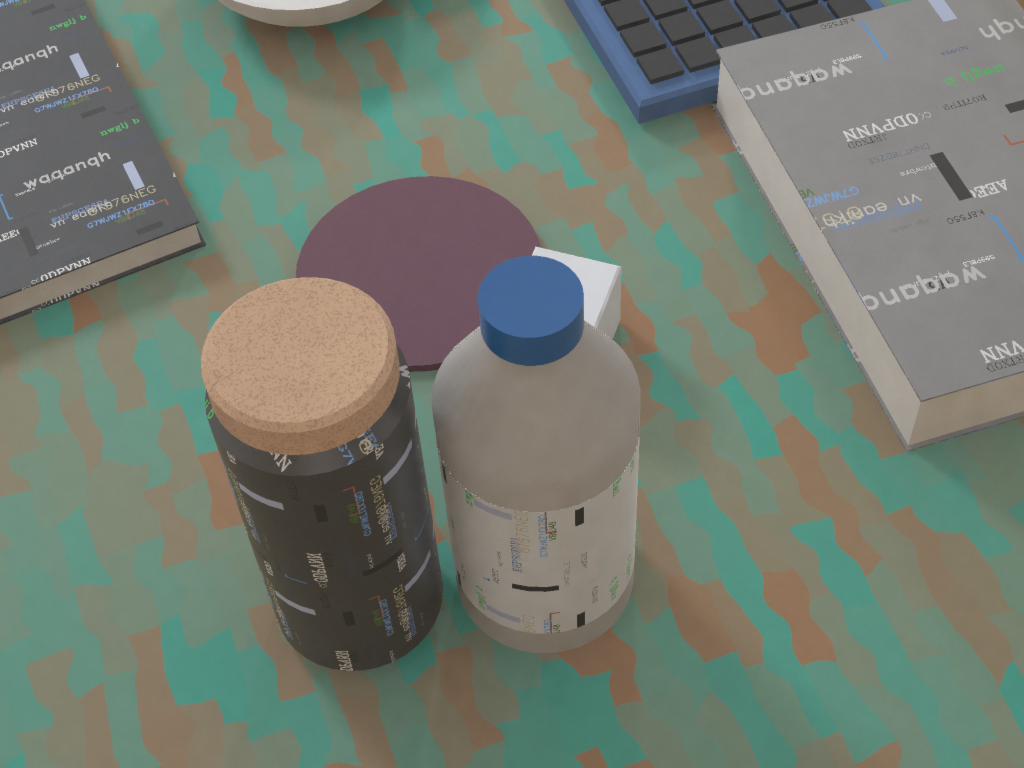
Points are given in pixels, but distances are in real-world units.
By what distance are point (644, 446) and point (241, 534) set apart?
0.16m

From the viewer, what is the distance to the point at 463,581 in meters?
0.55

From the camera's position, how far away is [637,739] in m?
0.53

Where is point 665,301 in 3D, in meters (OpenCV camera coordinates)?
(0.063, -0.034, 0.645)

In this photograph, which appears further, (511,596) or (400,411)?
(511,596)

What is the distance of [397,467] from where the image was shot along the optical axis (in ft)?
1.54

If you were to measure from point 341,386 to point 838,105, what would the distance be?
0.31 metres

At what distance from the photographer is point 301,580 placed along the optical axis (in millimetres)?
498

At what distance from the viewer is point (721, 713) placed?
53.8cm

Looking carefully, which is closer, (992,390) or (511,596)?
(511,596)

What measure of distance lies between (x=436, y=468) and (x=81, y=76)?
26.6 cm

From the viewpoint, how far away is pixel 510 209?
674 millimetres

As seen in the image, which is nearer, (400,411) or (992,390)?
(400,411)

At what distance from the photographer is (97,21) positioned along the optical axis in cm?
76.3

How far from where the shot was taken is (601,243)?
665mm

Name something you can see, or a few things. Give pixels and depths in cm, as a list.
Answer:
- coaster [419,256]: 66.0 cm

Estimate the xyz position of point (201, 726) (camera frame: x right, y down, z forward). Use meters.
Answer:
(-0.107, 0.118, 0.543)

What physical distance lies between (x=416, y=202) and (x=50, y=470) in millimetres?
190
